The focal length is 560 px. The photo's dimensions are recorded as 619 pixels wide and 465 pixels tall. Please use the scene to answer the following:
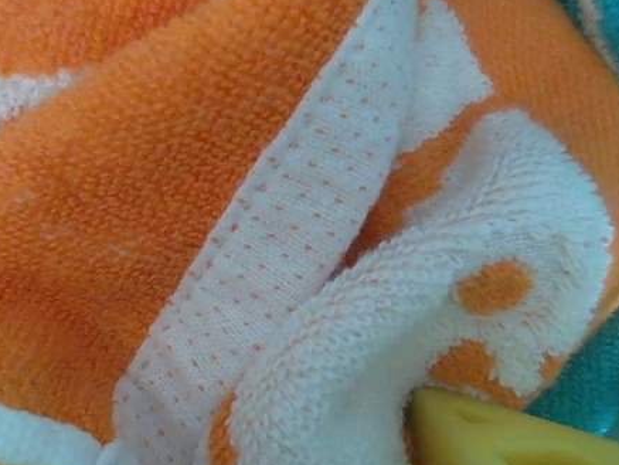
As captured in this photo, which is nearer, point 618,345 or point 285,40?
point 285,40

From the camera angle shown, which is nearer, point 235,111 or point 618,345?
point 235,111

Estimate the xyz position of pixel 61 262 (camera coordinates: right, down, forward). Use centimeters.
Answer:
(-3.6, 0.4, 7.8)

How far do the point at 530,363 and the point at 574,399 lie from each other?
0.023 metres

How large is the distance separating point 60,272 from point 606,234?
75 millimetres

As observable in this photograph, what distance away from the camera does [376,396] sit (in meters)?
0.074

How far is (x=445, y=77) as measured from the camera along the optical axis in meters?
0.081

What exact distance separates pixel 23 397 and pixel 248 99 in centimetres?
4.7

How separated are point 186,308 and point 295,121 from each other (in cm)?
3.0

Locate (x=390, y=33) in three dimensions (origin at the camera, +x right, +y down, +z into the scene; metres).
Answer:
(0.011, -0.027, 0.075)

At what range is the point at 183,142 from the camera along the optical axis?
0.245 feet

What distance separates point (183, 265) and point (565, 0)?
73 millimetres

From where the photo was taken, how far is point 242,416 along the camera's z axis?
67mm

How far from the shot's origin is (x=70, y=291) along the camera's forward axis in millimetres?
79

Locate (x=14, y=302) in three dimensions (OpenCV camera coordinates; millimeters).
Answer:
(-42, 10, 77)

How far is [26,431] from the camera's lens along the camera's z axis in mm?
62

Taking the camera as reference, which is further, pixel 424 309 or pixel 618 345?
pixel 618 345

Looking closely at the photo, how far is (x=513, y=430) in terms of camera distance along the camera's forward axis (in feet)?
0.254

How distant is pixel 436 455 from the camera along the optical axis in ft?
0.265

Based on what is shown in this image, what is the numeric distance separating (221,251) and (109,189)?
0.018 m

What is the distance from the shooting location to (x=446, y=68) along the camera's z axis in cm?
8.1
